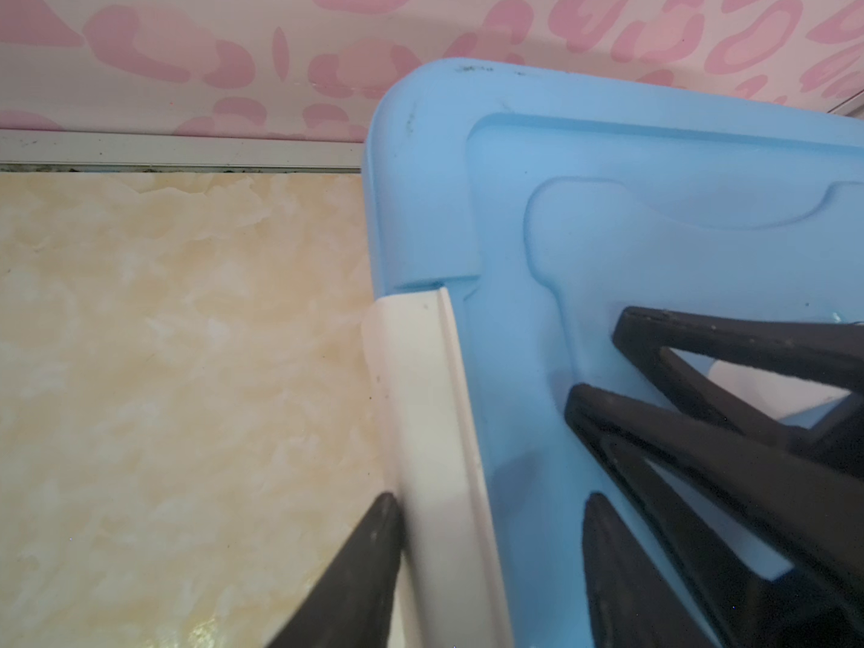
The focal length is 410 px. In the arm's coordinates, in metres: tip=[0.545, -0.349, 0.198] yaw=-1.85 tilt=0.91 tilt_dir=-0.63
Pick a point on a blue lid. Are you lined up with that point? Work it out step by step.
Blue lid: at (563, 195)
Going straight down, the gripper lands at: (486, 519)
Offset right in the picture ≈ 0.028 m
Offset up in the picture ≈ 0.089 m
Picture right, in the arm's axes = (cos(yaw), sin(yaw)) = (cos(-1.85), sin(-1.85)) = (-0.276, -0.961)
Picture up, in the arm's axes = (-sin(yaw), cos(yaw)) = (0.961, -0.276)
Move = offset right * picture right + offset up * picture up = 0.028 * (-0.276, -0.961) + 0.089 * (0.961, -0.276) = (0.078, -0.051) m
New position = tip + move = (0.545, -0.349) + (0.078, -0.051) = (0.623, -0.400) m
Length of the move = sqrt(0.078^2 + (-0.051)^2) = 0.093 m
Lined up (within 0.02 m)? 0.093 >= 0.02, so no
